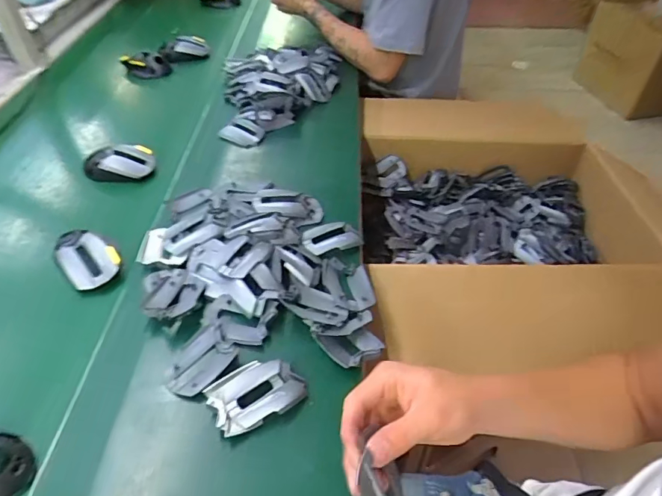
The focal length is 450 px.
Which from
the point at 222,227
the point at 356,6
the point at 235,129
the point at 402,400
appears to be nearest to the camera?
the point at 402,400

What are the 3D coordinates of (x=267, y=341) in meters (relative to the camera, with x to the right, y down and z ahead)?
(-0.072, 0.107, 0.518)

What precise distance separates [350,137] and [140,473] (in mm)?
698

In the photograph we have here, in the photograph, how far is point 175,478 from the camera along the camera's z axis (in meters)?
0.418

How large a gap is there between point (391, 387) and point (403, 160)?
0.645 meters

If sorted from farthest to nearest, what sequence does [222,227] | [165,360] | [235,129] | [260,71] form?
[260,71]
[235,129]
[222,227]
[165,360]

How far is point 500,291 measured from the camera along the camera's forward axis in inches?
24.33

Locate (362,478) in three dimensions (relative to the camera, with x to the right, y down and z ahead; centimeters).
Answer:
(2.1, 15.6, 30.5)

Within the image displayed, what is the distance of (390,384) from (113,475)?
273 mm

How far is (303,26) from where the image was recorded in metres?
1.223

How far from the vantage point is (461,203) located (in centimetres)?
90.0

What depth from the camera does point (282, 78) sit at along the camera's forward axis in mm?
914

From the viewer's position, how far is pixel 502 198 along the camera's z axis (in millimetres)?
908

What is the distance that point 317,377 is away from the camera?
50.8 centimetres

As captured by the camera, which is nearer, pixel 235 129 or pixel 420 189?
pixel 235 129

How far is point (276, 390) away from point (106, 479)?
0.170 meters

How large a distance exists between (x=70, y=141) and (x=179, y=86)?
0.304m

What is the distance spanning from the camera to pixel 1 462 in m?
0.406

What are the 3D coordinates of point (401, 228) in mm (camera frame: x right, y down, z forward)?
(134, -38, 860)

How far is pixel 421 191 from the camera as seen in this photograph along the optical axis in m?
0.907

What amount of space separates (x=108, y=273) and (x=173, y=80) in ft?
1.996

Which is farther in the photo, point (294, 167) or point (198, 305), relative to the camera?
point (294, 167)

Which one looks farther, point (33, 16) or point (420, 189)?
point (33, 16)
